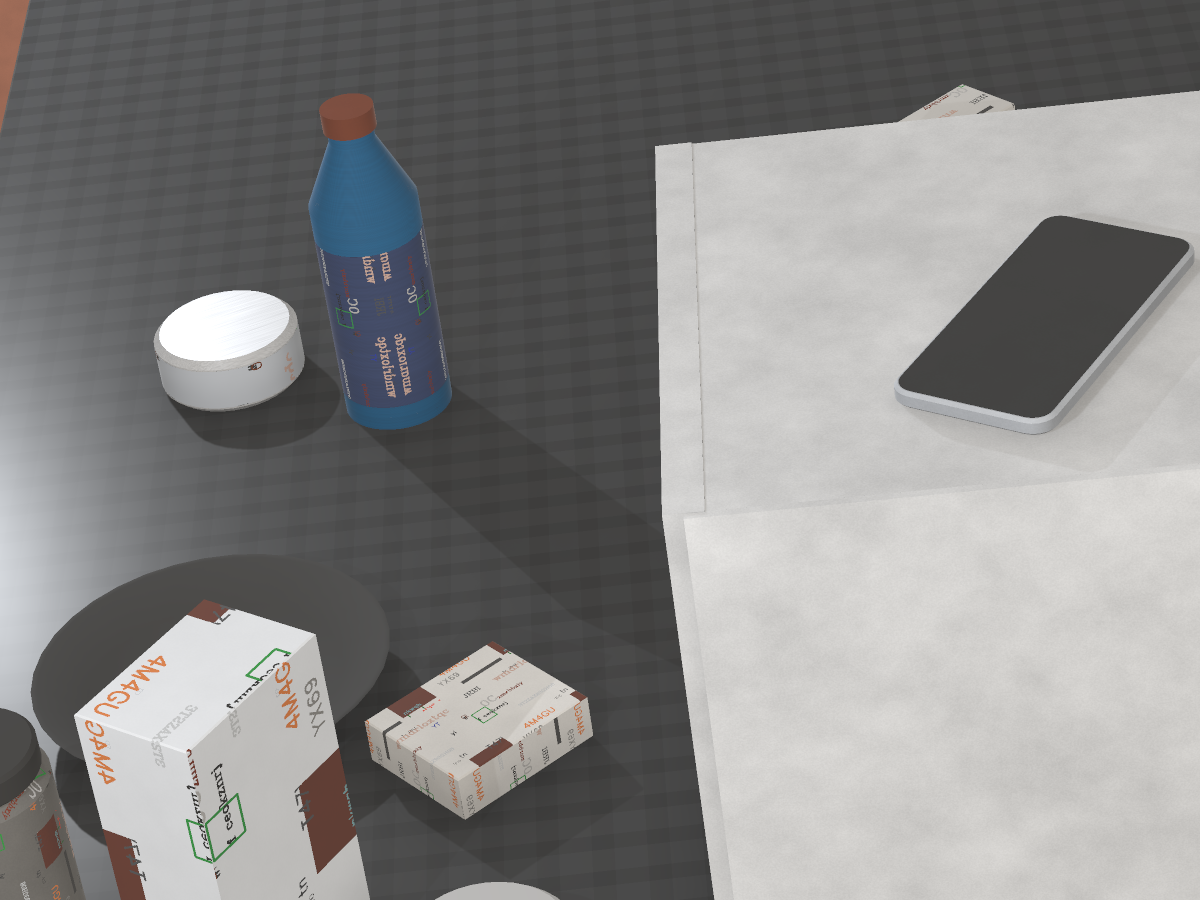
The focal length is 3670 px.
1. How big is the bottle at pixel (376, 274) along its longest side? Use m. Just the number.
0.20
2. I'm about to grab the bottle at pixel (376, 274). How wide is it? Use m. Just the number.
0.06
3. Which one is closer to the lens, the can at pixel (229, 350) or the phone at pixel (1045, 324), in this image?
phone
4. Could you tell me the width of the can at pixel (229, 350)? Use m. Just the number.
0.08
5. Estimate how far from the lens the bottle at pixel (376, 274) is. Use m. Just the number.
2.04
